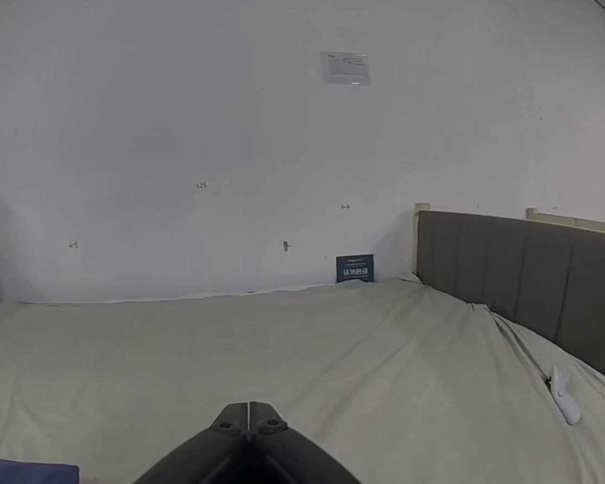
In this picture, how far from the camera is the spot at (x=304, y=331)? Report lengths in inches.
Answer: Roughly 32.8 inches from the viewpoint.
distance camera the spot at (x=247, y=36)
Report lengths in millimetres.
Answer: Somewhere near 1191 millimetres.
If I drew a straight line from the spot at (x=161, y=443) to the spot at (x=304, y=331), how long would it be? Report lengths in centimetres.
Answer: 50.8 centimetres or so.
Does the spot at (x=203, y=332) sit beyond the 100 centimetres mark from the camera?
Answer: no
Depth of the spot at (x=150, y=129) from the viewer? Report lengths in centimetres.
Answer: It's about 117.7 centimetres away.
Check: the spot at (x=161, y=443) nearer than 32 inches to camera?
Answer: yes
